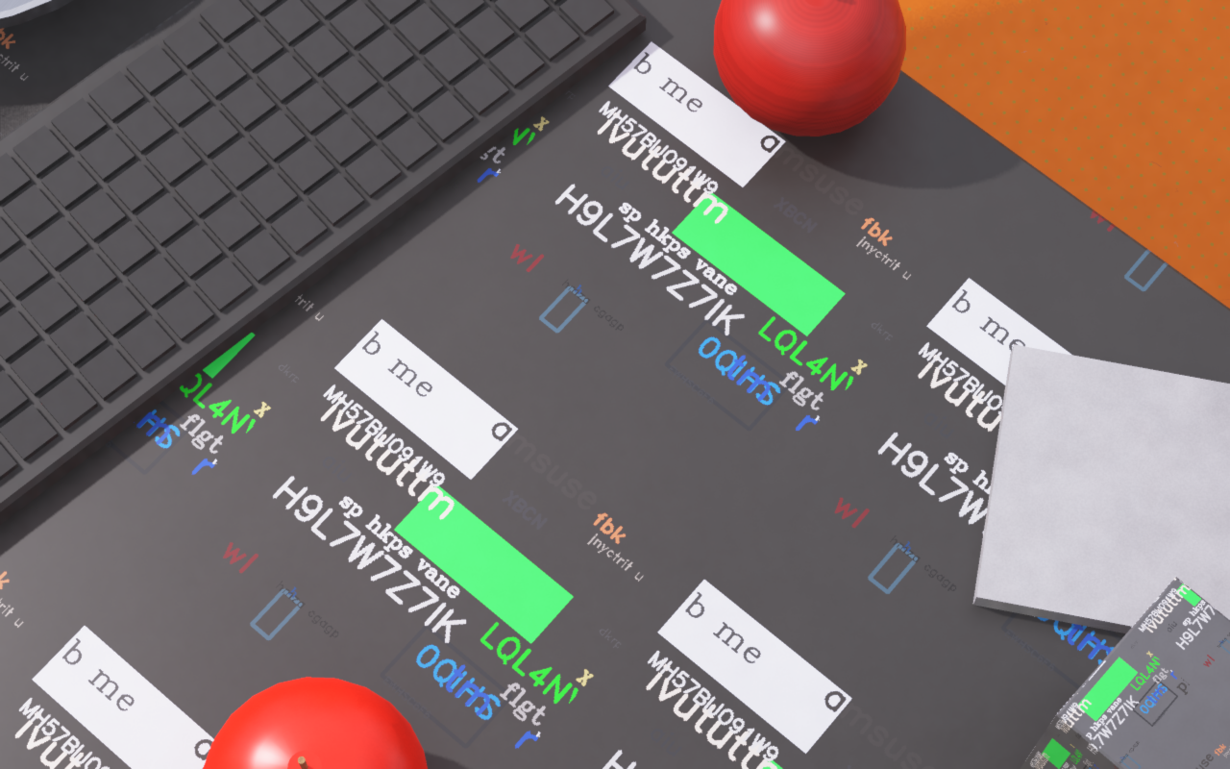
<question>Tell me the distance from the camera to the surface at [63, 267]. Give it in cm. Leave out the unit.</question>
<answer>99.1</answer>
<question>Range to the surface at [116, 13]? Give it in cm. Leave out the unit.</question>
<answer>105.1</answer>
<question>At what distance from the camera does the surface at [507, 245] appear? Give it in cm. Leave out the unit.</question>
<answer>101.2</answer>
<question>The surface at [245, 89] — depth? Give it in cm. Leave out the unit.</question>
<answer>101.9</answer>
<question>Is distance camera to the surface at [113, 472] smaller than 60 cm? (Y/N)</question>
<answer>N</answer>
<question>Estimate the distance from the camera to the surface at [122, 241]. Give it in cm. Leave out the unit.</question>
<answer>99.3</answer>
